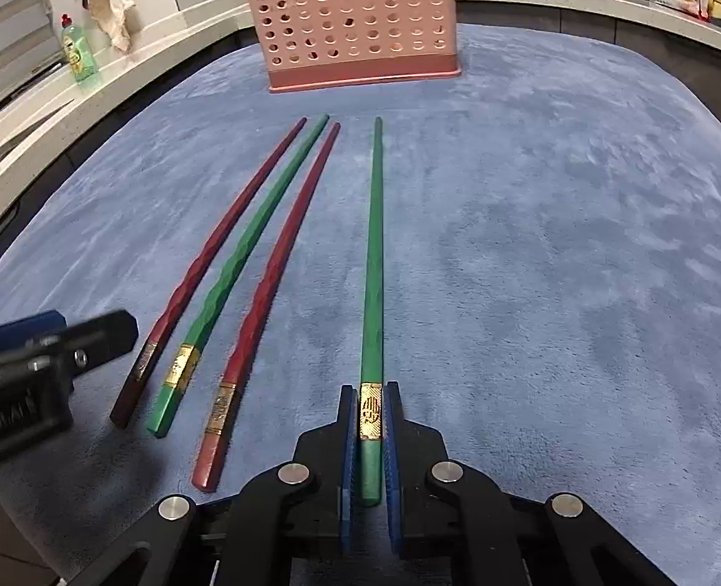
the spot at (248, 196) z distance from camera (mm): 215
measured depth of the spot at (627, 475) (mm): 93
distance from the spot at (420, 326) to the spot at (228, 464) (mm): 86
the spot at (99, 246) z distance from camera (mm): 220
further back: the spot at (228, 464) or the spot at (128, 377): spot at (128, 377)
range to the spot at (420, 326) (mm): 144
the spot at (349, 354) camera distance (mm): 141
